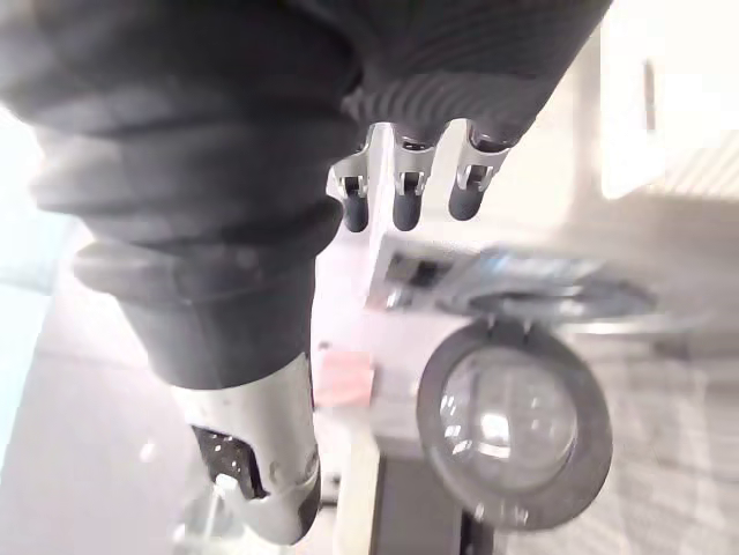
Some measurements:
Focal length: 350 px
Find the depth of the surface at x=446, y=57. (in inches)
2.3in
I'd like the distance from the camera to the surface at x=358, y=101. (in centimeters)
6.4cm
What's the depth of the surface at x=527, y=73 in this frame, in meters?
0.067m
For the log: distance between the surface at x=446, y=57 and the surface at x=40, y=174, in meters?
0.064m
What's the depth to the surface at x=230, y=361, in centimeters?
6.7cm
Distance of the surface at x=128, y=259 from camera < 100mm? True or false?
true
